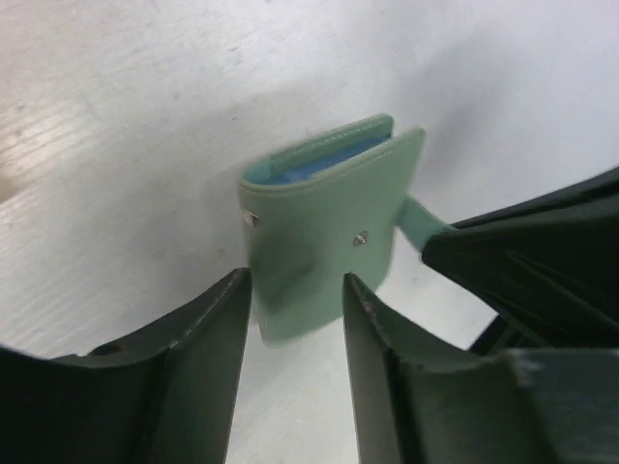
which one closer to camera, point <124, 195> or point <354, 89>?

Going with point <124, 195>.

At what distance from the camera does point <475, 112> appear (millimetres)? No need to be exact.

283mm.

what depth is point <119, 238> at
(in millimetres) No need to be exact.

Roughly 169mm.

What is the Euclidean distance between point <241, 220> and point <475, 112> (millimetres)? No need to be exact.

My estimate is 200mm.

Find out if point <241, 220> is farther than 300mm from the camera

no

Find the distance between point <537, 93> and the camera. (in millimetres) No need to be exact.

It's roughly 322mm from the lens.

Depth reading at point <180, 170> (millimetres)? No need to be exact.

Point <180, 170> sits about 179mm away.

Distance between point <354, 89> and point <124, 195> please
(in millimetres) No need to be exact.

Straight line: 140mm.

